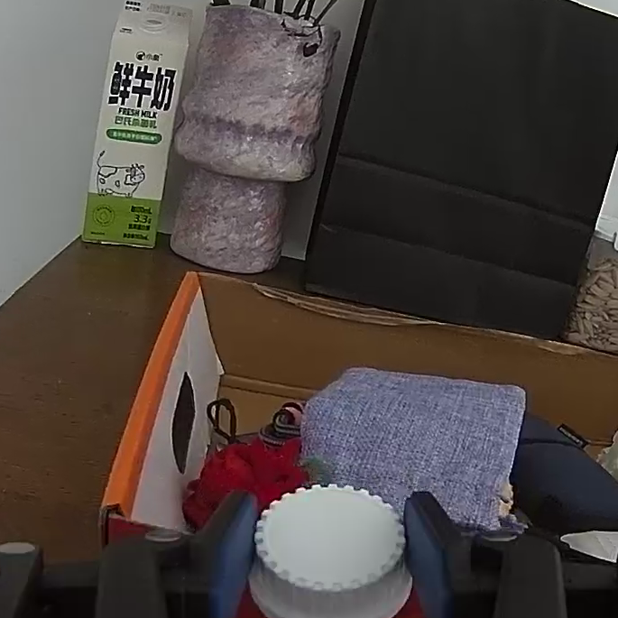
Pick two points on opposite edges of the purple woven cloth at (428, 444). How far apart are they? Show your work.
Physical size ≈ 9.2 cm
Edge pixels: (302, 420), (512, 461)
Size in the image = √((512 − 302)² + (461 − 420)²) = 214 px
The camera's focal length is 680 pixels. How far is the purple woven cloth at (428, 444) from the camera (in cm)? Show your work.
Depth = focal length × physical size ÷ size in the image = 680 × 9.2 ÷ 214 = 29.2 cm
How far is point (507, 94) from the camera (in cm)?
56.3
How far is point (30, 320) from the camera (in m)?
0.443
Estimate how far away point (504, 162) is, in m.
0.583
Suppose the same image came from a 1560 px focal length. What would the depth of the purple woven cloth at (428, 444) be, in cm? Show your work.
Depth = focal length × physical size ÷ size in the image = 1560 × 9.2 ÷ 214 = 67.1 cm
